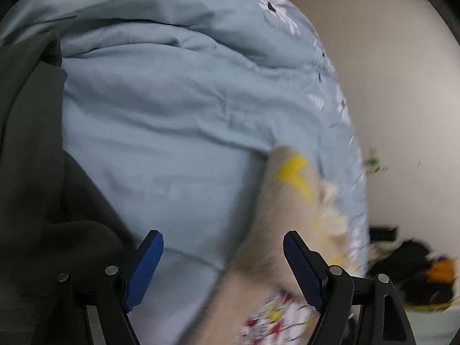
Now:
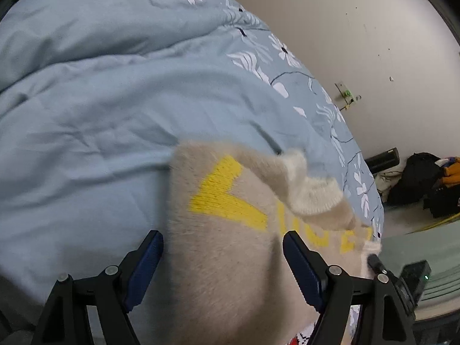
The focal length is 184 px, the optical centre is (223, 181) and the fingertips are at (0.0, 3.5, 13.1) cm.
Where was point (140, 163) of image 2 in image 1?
[250, 144]
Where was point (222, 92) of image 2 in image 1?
[309, 127]
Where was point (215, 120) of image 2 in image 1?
[300, 141]
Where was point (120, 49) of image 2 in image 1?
[246, 52]
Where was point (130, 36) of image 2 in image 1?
[257, 48]
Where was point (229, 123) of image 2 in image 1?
[306, 148]
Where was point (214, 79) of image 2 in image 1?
[309, 115]
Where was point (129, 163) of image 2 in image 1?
[243, 141]
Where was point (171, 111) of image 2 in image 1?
[280, 123]
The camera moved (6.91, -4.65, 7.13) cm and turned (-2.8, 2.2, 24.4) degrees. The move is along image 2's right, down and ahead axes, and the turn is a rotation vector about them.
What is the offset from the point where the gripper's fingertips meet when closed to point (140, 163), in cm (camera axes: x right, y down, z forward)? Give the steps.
Same point in image 1: (250, 144)
Lens distortion: too large to triangulate
Estimated depth ~ 14.1 cm
Right of the camera ~ -6.8 cm
Down from the camera ~ -1.5 cm
Offset = (right, down, depth) - fingertips = (-6.8, -1.5, 14.1) - (0.0, 3.5, 13.1) = (-6.8, -5.0, 1.0) cm
If I closed now, would that point be between the fingertips? no
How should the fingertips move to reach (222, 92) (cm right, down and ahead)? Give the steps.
Same point in image 1: (309, 127)
Lens distortion: too large to triangulate
Estimated depth ~ 15.9 cm
Right of the camera ~ -0.1 cm
Down from the camera ~ -8.4 cm
Offset = (right, down, depth) - fingertips = (-0.1, -8.4, 15.9) - (0.0, 3.5, 13.1) = (-0.1, -11.9, 2.8) cm
If I closed now, would that point be between the fingertips? no
